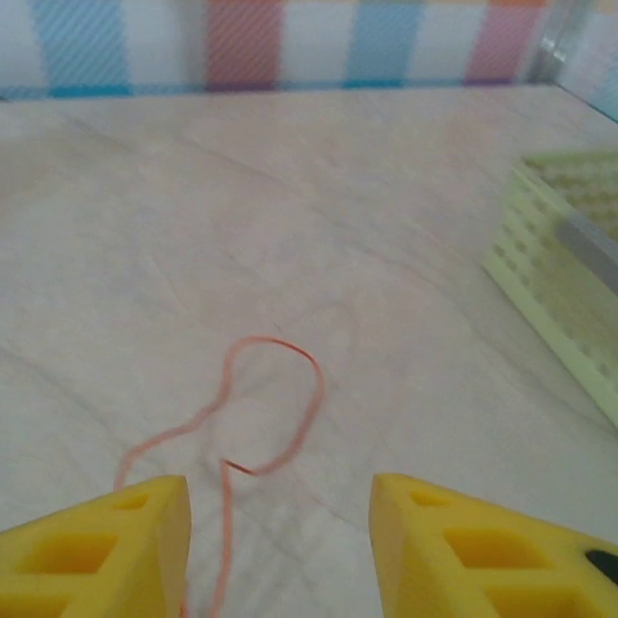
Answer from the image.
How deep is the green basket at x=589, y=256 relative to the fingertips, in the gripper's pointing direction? 17.2 centimetres
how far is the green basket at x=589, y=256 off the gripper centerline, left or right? right 15.8 centimetres
